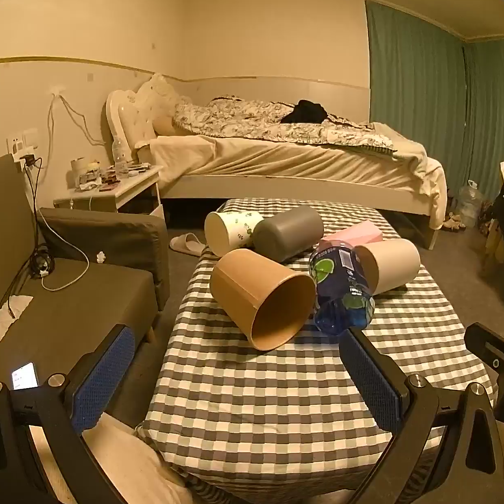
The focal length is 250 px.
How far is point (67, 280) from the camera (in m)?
0.664
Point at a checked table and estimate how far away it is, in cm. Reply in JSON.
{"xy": [266, 393], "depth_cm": 20.4}
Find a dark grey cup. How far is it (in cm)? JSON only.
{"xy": [288, 232], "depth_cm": 35.2}
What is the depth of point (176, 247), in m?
1.398
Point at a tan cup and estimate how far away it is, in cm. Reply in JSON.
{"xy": [262, 300], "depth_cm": 20.7}
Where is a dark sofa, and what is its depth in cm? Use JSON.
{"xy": [42, 304], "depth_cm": 56.4}
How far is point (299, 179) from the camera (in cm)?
127.2
